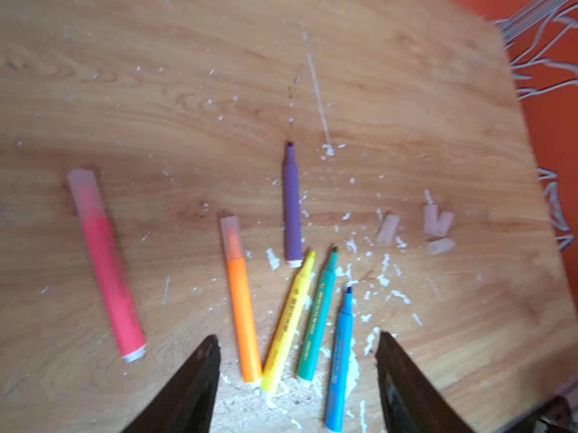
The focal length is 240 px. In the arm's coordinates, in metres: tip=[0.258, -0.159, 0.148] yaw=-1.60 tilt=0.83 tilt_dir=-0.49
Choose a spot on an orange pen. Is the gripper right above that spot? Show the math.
Orange pen: at (240, 299)
Where the gripper would land: (226, 309)
Error right in the picture: about 0.010 m
Error up in the picture: about 0.008 m
Picture right, in the arm's axes = (cos(yaw), sin(yaw)) = (cos(-1.60), sin(-1.60)) = (-0.029, -1.000)
Picture up, in the arm's axes = (-sin(yaw), cos(yaw)) = (1.000, -0.029)
Move = error right * picture right + error up * picture up = 0.010 * (-0.029, -1.000) + 0.008 * (1.000, -0.029) = (0.008, -0.010) m
New position = tip + move = (0.258, -0.159) + (0.008, -0.010) = (0.266, -0.169) m
Distance to move = sqrt(0.008^2 + (-0.010)^2) = 0.013 m
Lined up (within 0.02 m)? 0.013 < 0.02, so yes
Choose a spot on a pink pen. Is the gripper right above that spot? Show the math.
Pink pen: at (107, 262)
Where the gripper would land: (226, 309)
Error right in the picture: about -0.087 m
Error up in the picture: about 0.035 m
Picture right, in the arm's axes = (cos(yaw), sin(yaw)) = (cos(-1.60), sin(-1.60)) = (-0.029, -1.000)
Picture up, in the arm's axes = (-sin(yaw), cos(yaw)) = (1.000, -0.029)
Move = error right * picture right + error up * picture up = -0.087 * (-0.029, -1.000) + 0.035 * (1.000, -0.029) = (0.038, 0.086) m
New position = tip + move = (0.258, -0.159) + (0.038, 0.086) = (0.296, -0.073) m
Distance to move = sqrt(0.038^2 + 0.086^2) = 0.094 m
Lined up (within 0.02 m)? 0.094 >= 0.02, so no
